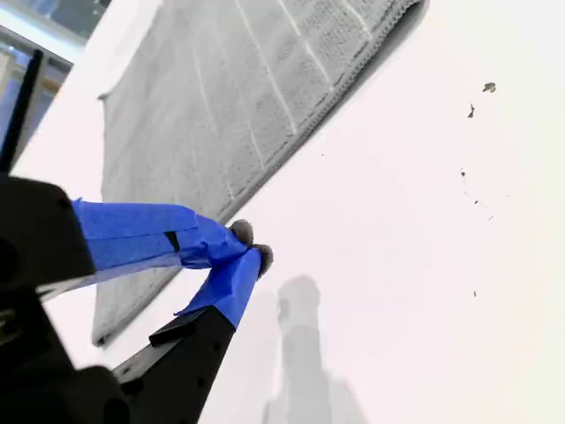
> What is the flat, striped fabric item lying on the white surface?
a towel or cloth
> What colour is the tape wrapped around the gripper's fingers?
blue
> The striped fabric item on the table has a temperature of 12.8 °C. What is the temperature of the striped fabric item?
12.8 °C
> Which is further into the scene, the towel at pixel (222, 105) or point (325, 293)?
the towel at pixel (222, 105)
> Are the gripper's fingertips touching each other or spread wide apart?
touching or nearly touching
